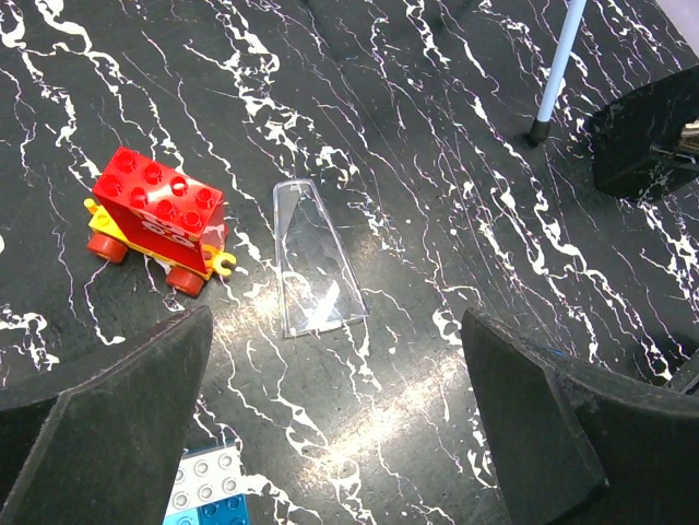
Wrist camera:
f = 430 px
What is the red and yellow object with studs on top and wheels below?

A toy train car

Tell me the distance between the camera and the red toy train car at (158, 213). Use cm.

23.7

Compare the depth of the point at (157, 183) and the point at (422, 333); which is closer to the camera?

point at (157, 183)

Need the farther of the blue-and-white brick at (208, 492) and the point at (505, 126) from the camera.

point at (505, 126)

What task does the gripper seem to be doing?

Reaching to pick up a clear plastic piece

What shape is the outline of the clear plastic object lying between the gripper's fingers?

A tapered four-sided shape (trapezoid)

